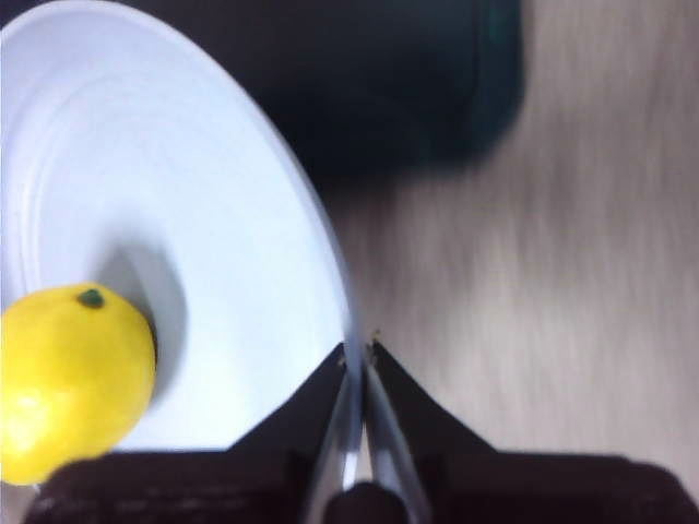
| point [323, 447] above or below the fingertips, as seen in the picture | below |
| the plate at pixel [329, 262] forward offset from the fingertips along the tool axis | 0.9 inches |
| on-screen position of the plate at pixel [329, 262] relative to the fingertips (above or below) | above |
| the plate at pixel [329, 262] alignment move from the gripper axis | 0.4 inches left, 0.9 inches up |
